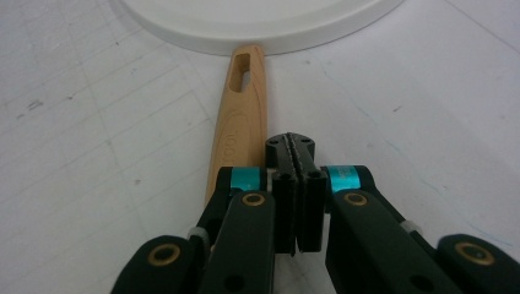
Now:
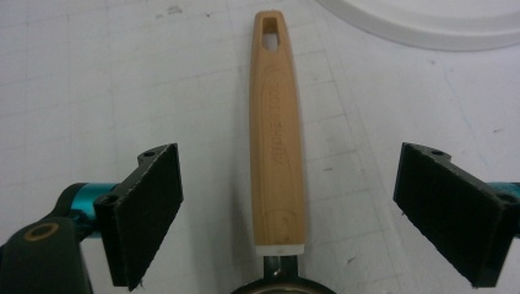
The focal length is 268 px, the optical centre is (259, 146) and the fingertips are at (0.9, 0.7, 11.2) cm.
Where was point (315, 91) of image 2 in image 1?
[192, 136]
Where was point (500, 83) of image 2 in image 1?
[383, 59]
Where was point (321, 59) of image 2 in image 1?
[191, 100]
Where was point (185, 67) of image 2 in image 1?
[52, 161]
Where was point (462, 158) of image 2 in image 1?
[371, 151]
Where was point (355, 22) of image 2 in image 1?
[217, 52]
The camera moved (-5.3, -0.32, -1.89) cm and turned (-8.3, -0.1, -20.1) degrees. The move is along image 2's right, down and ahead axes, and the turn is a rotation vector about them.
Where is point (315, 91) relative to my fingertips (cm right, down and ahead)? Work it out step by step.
In image 1: (192, 136)
Lens distortion: small
Without the rotation = (192, 136) rotated by (8.3, 0.1, 20.1) degrees = (206, 74)
Shift in x = 206 - 315 = -109 px
Pixels from centre = 206 - 259 = -53 px
Depth = (focal length * move right - pixels from centre * move ahead) / shift = (268 * (-5.3) - (-53) * (-1.89)) / (-109) = (-1420.4 - 100.17) / (-109) = -1520.57 / (-109) = 14.0 cm
Right of the camera = (x - centre x) * depth / focal length = (315 - 259) * 14.0 / 268 = 2.9 cm
Down from the camera = (y - centre y) * depth / focal length = (91 - 146) * 14.0 / 268 = -2.9 cm
Offset = (right, down, depth) - fingertips = (2.9, -2.9, 14.0) - (0.9, 0.7, 11.2) = (2.0, -3.6, 2.8) cm
Would closing now pinch that exact spot? no
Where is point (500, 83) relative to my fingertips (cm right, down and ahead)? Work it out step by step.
In image 1: (383, 59)
Lens distortion: small
Without the rotation = (383, 59) rotated by (8.3, 0.1, 20.1) degrees = (420, 66)
Shift in x = 420 - 500 = -80 px
Pixels from centre = 420 - 259 = 161 px
Depth = (focal length * move right - pixels from centre * move ahead) / shift = (268 * (-5.3) - 161 * (-1.89)) / (-80) = (-1420.4 - (-304.29)) / (-80) = -1116.11 / (-80) = 14.0 cm
Right of the camera = (x - centre x) * depth / focal length = (500 - 259) * 14.0 / 268 = 12.6 cm
Down from the camera = (y - centre y) * depth / focal length = (83 - 146) * 14.0 / 268 = -3.3 cm
Offset = (right, down, depth) - fingertips = (12.6, -3.3, 14.0) - (0.9, 0.7, 11.2) = (11.7, -4.0, 2.8) cm
Would closing now pinch that exact spot? no
